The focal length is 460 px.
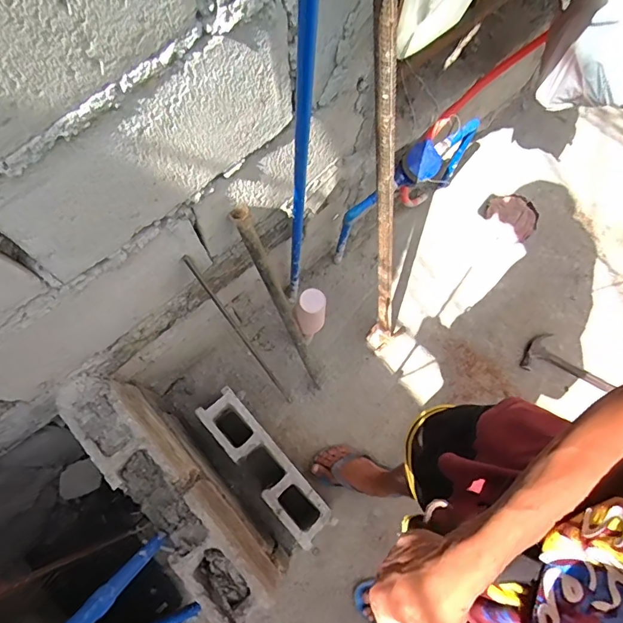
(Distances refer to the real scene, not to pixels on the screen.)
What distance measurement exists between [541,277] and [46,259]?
128.8 centimetres

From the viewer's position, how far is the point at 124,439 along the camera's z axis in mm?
788

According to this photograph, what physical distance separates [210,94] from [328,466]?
93.6 cm

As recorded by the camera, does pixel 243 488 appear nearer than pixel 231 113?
No

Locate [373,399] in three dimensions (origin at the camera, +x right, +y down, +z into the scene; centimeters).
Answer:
(17.0, 24.0, 125.9)

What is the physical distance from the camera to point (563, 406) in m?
1.259

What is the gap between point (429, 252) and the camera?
4.451 ft

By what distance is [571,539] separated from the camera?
32.5 centimetres

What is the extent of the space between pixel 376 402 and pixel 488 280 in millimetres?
485

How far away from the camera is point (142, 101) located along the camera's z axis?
47.2 cm

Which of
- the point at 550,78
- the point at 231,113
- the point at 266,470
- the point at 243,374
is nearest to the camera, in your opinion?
the point at 231,113

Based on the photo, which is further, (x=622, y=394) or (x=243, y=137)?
(x=243, y=137)

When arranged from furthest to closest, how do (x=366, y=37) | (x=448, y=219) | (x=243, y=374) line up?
(x=448, y=219) → (x=243, y=374) → (x=366, y=37)

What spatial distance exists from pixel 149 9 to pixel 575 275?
1.346m

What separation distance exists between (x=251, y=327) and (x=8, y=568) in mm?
799

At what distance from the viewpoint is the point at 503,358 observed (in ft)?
4.219

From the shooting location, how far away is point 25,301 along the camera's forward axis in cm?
58.4

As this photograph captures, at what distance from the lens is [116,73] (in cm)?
42.7

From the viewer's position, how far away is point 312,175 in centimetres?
87.6

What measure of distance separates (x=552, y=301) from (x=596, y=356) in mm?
190

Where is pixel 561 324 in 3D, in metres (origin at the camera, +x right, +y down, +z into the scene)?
(0.713, 0.038, 1.317)

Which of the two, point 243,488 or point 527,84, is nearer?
point 243,488

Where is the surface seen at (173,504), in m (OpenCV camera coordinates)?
(-0.230, 0.323, 0.771)
